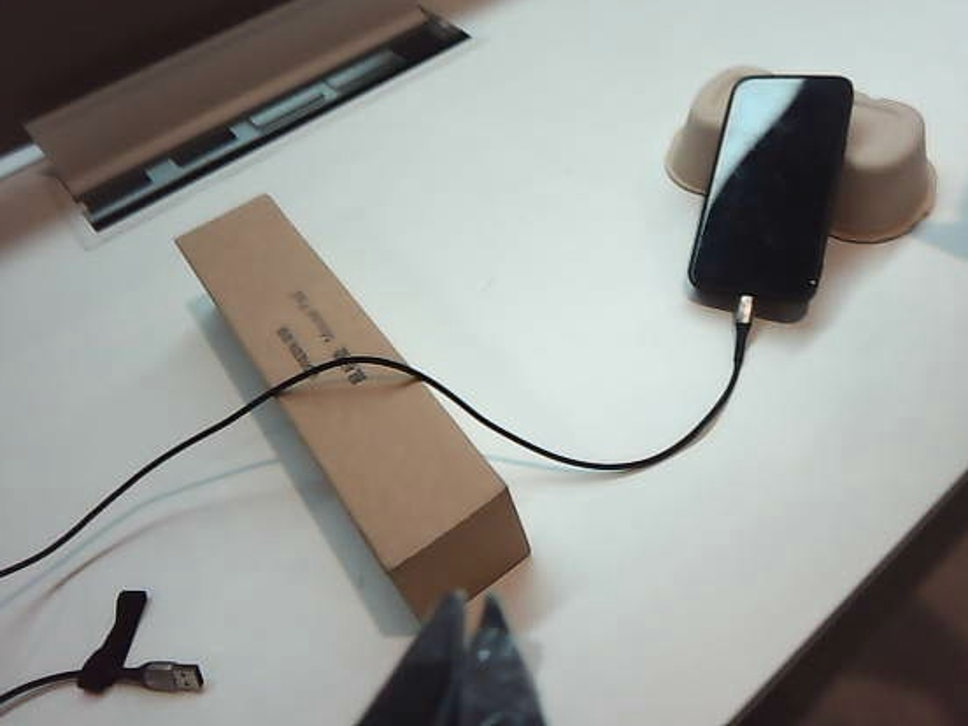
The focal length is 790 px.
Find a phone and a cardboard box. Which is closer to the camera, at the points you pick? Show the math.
Phone: at (781, 151), depth ≈ 52.7 cm
Cardboard box: at (430, 505), depth ≈ 37.2 cm
Depths: 37.2 < 52.7
Closer: cardboard box
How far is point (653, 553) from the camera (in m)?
0.415
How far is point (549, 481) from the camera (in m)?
0.448
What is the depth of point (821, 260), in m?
0.499
